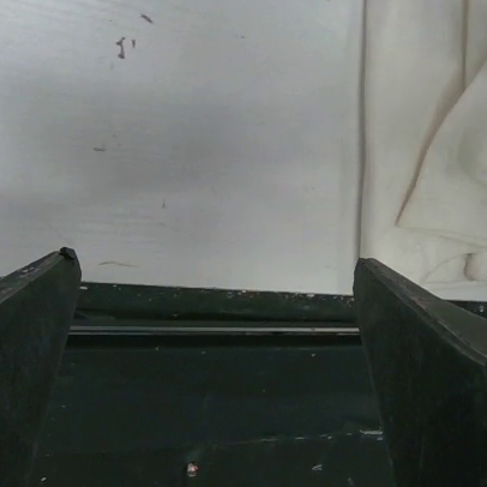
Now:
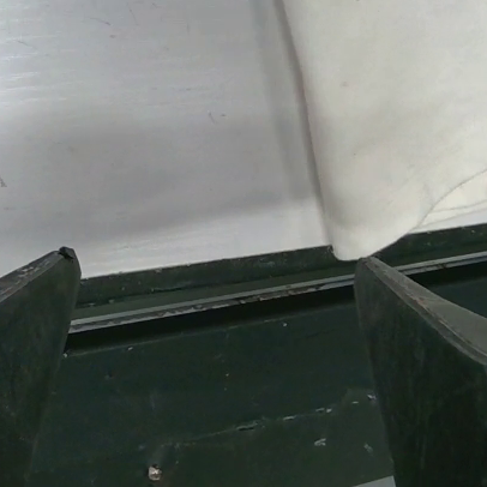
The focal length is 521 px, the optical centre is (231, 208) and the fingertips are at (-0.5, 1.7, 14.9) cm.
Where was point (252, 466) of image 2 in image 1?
[263, 480]
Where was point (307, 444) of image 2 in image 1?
[308, 467]
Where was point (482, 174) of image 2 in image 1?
[461, 258]
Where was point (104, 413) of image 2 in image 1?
[168, 406]
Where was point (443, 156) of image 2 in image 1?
[440, 235]
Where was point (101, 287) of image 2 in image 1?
[189, 300]
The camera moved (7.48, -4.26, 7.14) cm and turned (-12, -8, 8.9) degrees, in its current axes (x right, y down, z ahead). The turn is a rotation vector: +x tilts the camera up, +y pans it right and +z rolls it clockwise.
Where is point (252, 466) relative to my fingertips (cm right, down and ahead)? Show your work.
Same point in image 1: (263, 480)
Lens distortion: small
Without the rotation = (263, 480) rotated by (12, 8, -8.9) degrees = (363, 345)
Parallax in y = 345 - 466 = -121 px
Pixels from centre = 345 - 208 = 137 px
Depth = (focal length · move down - pixels from centre · move ahead) / parallax = (521 · (-4.26) - 137 · 7.14) / (-121) = (-2219.46 - 978.18) / (-121) = -3197.64 / (-121) = 26.4 cm
Right of the camera = (x - centre x) · depth / focal length = (252 - 231) · 26.4 / 521 = 1.1 cm
Down from the camera = (y - centre y) · depth / focal length = (466 - 208) · 26.4 / 521 = 13.1 cm
Offset = (right, down, depth) - fingertips = (1.1, 13.1, 26.4) - (-0.5, 1.7, 14.9) = (1.6, 11.4, 11.5) cm
Between the fingers? no
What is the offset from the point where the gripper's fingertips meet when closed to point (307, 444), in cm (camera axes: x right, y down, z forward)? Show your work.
Same point in image 1: (308, 467)
Lens distortion: small
Without the rotation = (308, 467) rotated by (12, 8, -8.9) degrees = (405, 329)
Parallax in y = 329 - 444 = -115 px
Pixels from centre = 329 - 208 = 121 px
Depth = (focal length · move down - pixels from centre · move ahead) / parallax = (521 · (-4.26) - 121 · 7.14) / (-115) = (-2219.46 - 863.94) / (-115) = -3083.4 / (-115) = 26.8 cm
Right of the camera = (x - centre x) · depth / focal length = (307 - 231) · 26.8 / 521 = 3.9 cm
Down from the camera = (y - centre y) · depth / focal length = (444 - 208) · 26.8 / 521 = 12.1 cm
Offset = (right, down, depth) - fingertips = (3.9, 12.1, 26.8) - (-0.5, 1.7, 14.9) = (4.4, 10.4, 11.9) cm
Between the fingers? no
